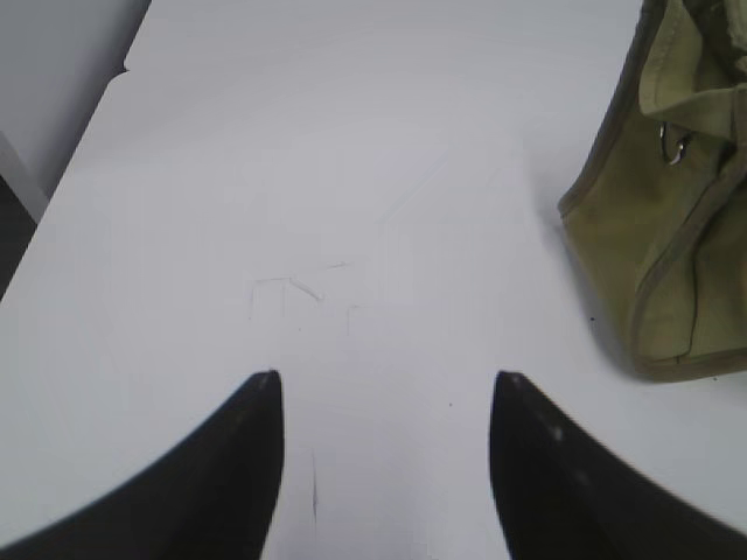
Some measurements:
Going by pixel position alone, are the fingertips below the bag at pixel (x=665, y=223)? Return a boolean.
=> true
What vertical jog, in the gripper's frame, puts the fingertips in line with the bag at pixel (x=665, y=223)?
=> 21 mm down
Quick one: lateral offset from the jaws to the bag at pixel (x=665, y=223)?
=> 160 mm to the right
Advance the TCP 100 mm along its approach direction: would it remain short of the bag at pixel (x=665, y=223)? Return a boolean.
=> true
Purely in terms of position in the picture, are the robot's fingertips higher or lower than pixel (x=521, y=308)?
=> lower
